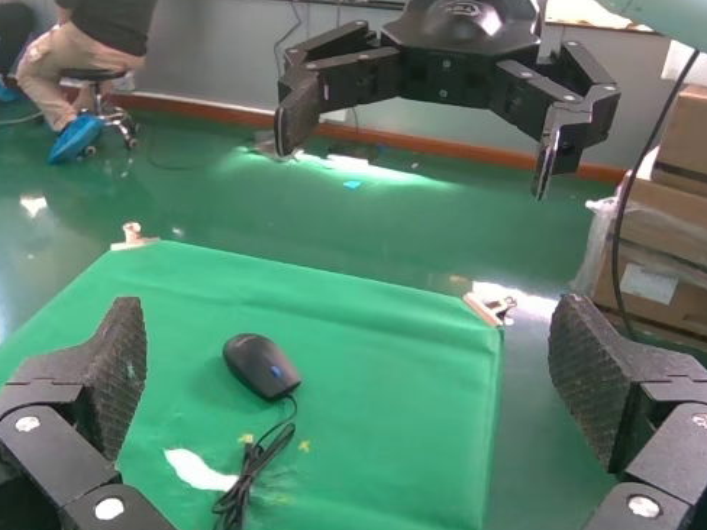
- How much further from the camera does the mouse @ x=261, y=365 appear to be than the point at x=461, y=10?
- 0.32 m
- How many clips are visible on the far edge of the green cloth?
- There are two clips on the far edge of the cloth.
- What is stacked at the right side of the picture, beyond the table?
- Those are brown cardboard boxes.
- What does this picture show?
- A black computer mouse with a bundled cable lies on a green cloth-covered table, with black robot grippers around it and a person seated in the background of a green-floored room.
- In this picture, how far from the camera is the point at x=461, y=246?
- 2.23 m
